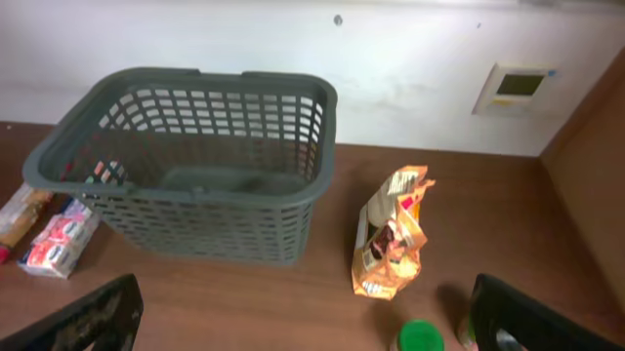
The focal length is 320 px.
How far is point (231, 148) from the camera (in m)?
0.725
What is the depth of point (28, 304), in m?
0.584
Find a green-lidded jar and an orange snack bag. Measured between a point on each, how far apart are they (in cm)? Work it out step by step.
Green-lidded jar: pixel (417, 336), depth: about 47.7 cm
Orange snack bag: pixel (392, 239), depth: about 50.1 cm
Gap in the image plane: about 14.7 cm
Depth gap = 50.1 - 47.7 = 2.4 cm
Straight-line distance = sqrt(gap in the image plane^2 + depth gap^2) = sqrt(14.7^2 + 2.4^2) = 14.9 cm
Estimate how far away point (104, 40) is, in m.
0.712
